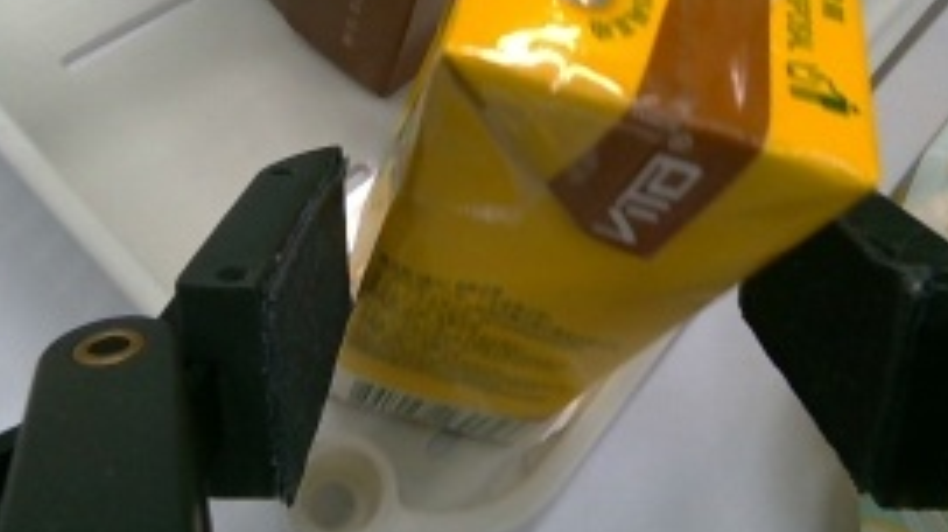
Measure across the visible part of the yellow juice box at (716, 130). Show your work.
Real size: about 3.7 cm
Opposite edges: (439, 46), (877, 180)
Size in pixels = sqrt((877 - 439)^2 + (180 - 46)^2) = 458 px
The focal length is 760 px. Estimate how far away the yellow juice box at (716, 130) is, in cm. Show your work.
Depth = focal length * real size / size in pixels = 760 * 3.7 / 458 = 6.1 cm
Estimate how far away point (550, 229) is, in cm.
7.8
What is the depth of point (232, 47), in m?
0.185
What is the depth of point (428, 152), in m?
0.065
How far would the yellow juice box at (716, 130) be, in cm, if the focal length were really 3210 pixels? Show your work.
Depth = focal length * real size / size in pixels = 3210 * 3.7 / 458 = 25.9 cm
